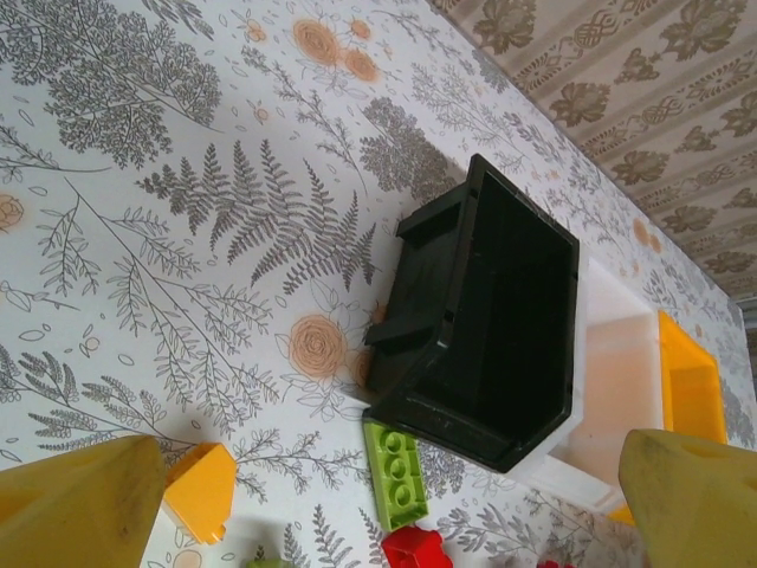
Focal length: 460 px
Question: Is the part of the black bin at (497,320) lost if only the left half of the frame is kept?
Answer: Yes.

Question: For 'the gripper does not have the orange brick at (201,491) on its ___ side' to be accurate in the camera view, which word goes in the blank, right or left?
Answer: Right.

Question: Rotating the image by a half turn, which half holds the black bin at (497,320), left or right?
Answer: Left.

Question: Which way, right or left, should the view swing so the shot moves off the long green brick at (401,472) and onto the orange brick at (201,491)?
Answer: Left.

